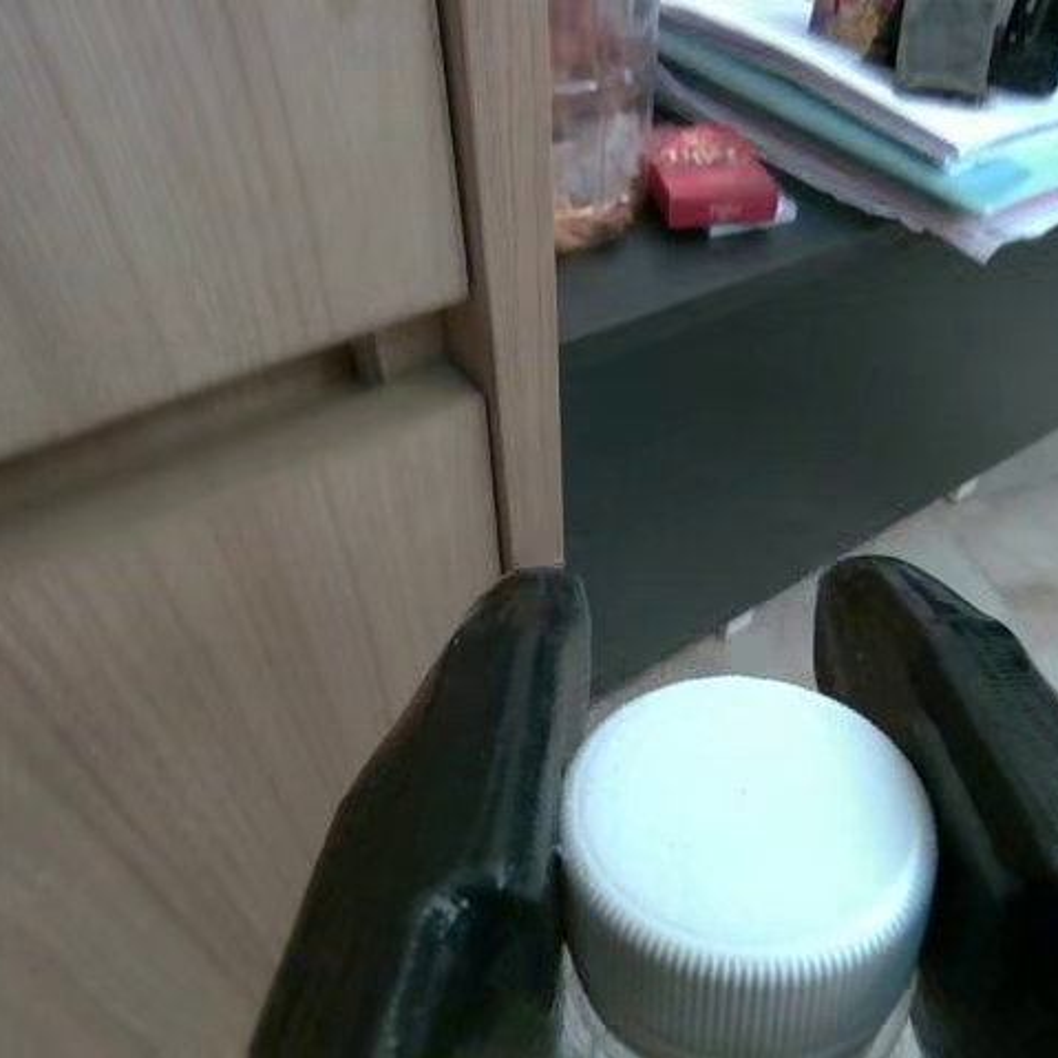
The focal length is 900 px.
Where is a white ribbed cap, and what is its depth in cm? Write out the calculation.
Position in the image: (749, 829)
Edge pixels: (566, 869), (933, 869)
Size in the image = 933 - 566 = 367 px
Actual size ~ 2.6 cm
Distance = focal length * actual size / size in the image = 900 * 2.6 / 367 = 6.4 cm
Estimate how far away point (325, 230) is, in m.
0.145
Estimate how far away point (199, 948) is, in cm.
23.9
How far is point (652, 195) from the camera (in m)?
0.501
